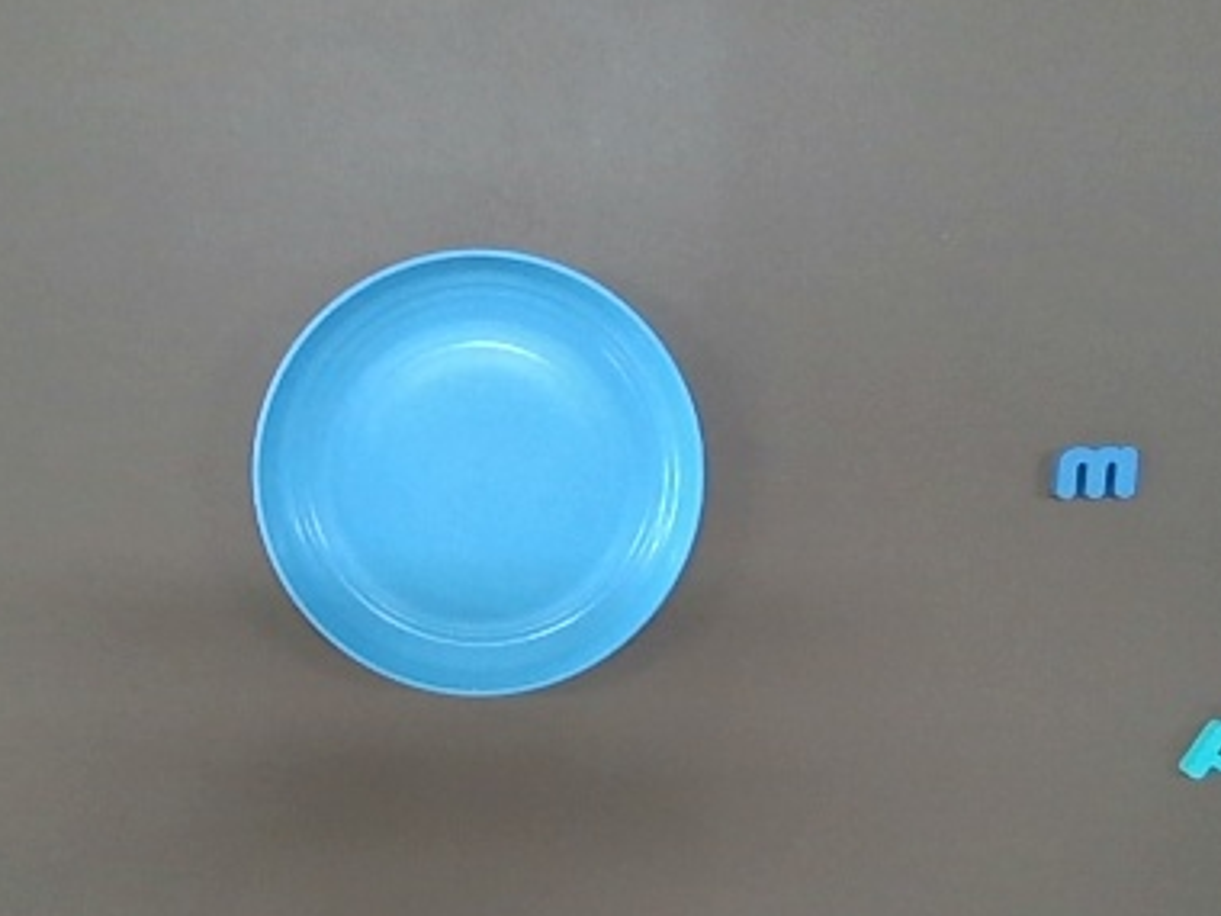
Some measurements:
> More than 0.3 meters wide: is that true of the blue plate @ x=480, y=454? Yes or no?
No
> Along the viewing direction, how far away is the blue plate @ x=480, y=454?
0.559 meters
